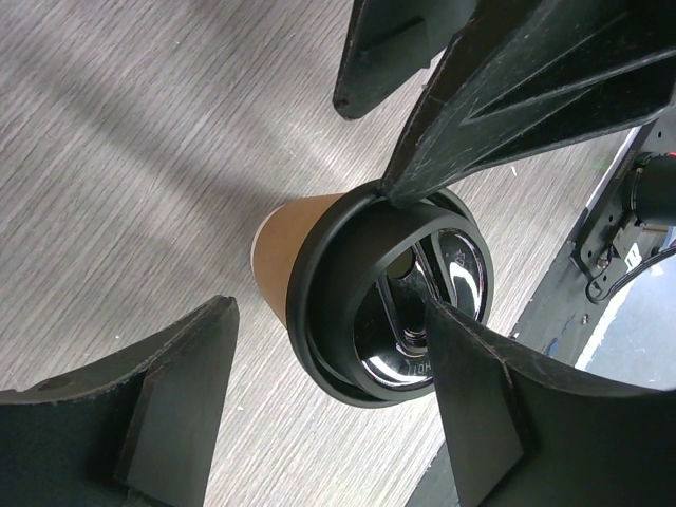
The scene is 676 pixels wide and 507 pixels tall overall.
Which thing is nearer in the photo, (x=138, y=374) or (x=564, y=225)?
(x=138, y=374)

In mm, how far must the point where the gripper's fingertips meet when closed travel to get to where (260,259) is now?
59

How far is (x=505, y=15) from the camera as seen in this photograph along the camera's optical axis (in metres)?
0.082

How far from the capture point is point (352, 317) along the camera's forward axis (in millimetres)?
127

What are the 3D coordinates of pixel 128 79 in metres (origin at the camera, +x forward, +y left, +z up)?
(0.178, 0.092, 0.076)

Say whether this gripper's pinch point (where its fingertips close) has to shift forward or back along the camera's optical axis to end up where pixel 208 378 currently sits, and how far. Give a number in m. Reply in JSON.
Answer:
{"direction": "back", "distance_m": 0.033}

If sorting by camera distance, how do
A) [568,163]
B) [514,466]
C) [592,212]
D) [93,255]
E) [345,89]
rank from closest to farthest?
[514,466] < [345,89] < [93,255] < [568,163] < [592,212]

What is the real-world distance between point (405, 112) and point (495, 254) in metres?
0.134

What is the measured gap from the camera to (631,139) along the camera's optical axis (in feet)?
1.254

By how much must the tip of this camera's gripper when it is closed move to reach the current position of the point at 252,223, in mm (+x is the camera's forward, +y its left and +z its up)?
(69, 42, 35)

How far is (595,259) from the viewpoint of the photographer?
37.2 centimetres

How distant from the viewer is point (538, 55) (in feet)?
0.304

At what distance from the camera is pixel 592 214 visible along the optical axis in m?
0.368

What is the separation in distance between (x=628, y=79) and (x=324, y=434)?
242mm

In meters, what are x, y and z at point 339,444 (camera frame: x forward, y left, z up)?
(0.274, 0.000, -0.125)

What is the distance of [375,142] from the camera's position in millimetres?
246

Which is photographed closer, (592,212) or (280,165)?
(280,165)

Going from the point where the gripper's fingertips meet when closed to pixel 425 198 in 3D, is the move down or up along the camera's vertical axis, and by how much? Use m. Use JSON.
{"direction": "up", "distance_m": 0.037}

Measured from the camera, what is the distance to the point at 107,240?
186 mm

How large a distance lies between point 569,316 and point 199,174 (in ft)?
1.140

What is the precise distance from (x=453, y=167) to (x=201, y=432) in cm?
10.3

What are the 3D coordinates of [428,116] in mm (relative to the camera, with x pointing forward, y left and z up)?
(106, -23, 36)

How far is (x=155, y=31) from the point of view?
180 mm

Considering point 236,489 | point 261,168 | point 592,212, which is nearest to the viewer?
point 261,168

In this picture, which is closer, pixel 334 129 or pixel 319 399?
pixel 334 129

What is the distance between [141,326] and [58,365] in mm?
37

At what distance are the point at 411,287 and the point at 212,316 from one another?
6.6cm
